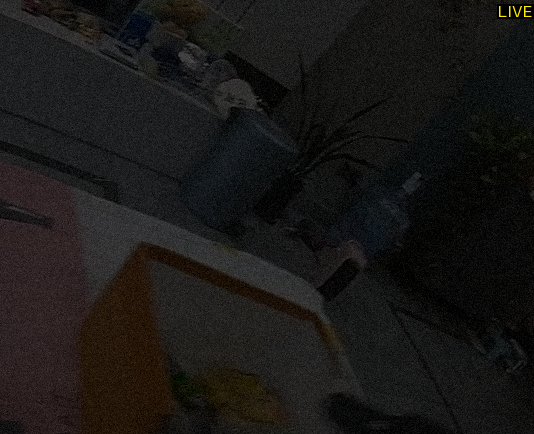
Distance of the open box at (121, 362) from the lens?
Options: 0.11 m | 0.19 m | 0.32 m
0.32 m
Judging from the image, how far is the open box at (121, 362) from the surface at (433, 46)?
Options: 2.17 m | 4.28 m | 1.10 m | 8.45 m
2.17 m
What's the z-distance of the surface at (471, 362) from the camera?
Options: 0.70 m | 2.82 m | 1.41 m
2.82 m
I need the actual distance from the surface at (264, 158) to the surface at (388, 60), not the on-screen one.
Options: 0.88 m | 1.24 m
0.88 m
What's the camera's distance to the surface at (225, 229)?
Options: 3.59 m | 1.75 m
1.75 m
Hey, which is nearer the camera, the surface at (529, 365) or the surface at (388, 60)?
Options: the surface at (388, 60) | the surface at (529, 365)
the surface at (388, 60)
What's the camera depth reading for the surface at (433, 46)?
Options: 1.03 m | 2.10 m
2.10 m
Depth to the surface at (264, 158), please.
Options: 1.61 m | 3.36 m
1.61 m
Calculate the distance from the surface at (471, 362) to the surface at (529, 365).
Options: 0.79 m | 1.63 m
1.63 m
